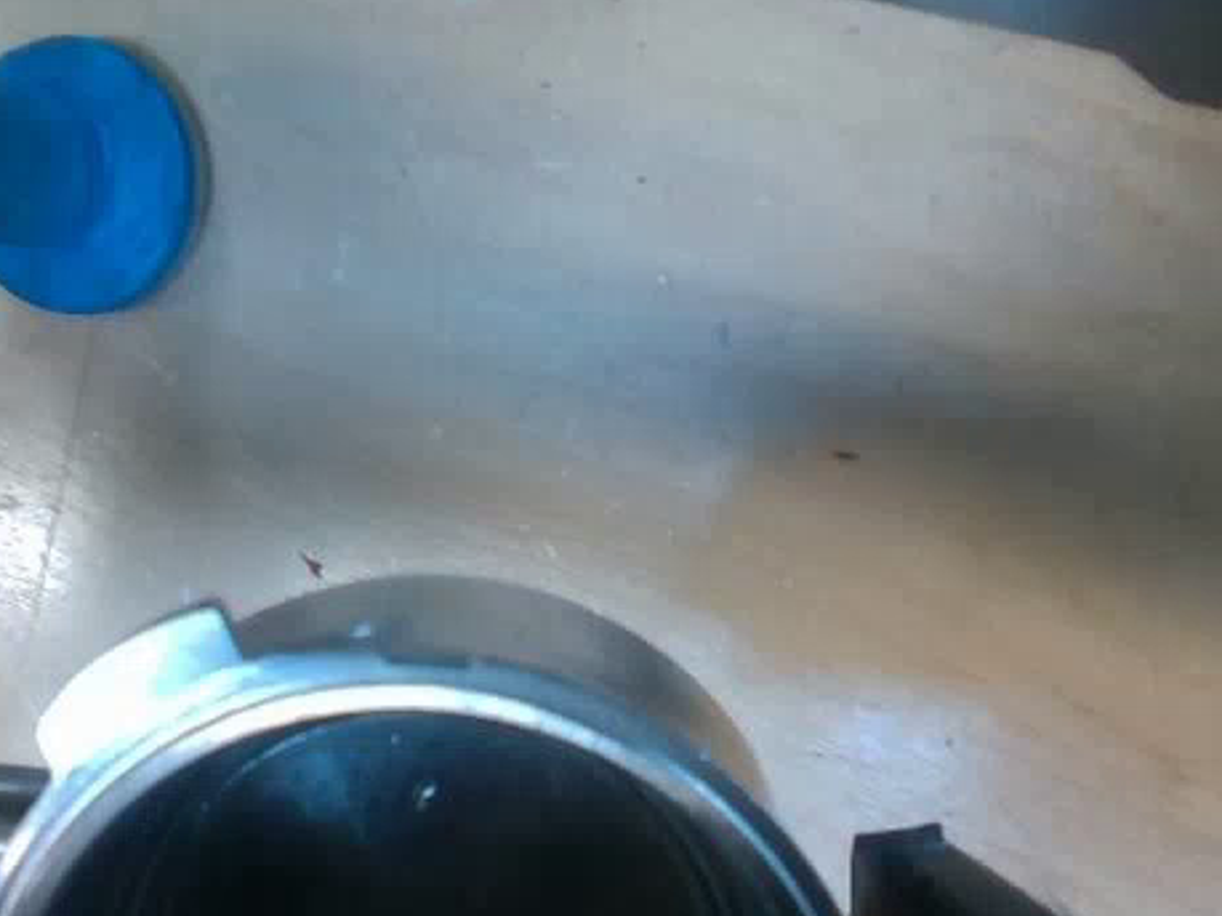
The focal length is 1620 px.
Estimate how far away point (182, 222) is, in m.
0.302
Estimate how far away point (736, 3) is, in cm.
27.5
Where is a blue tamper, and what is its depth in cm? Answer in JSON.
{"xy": [38, 163], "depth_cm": 27.7}
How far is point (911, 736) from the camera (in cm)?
28.0
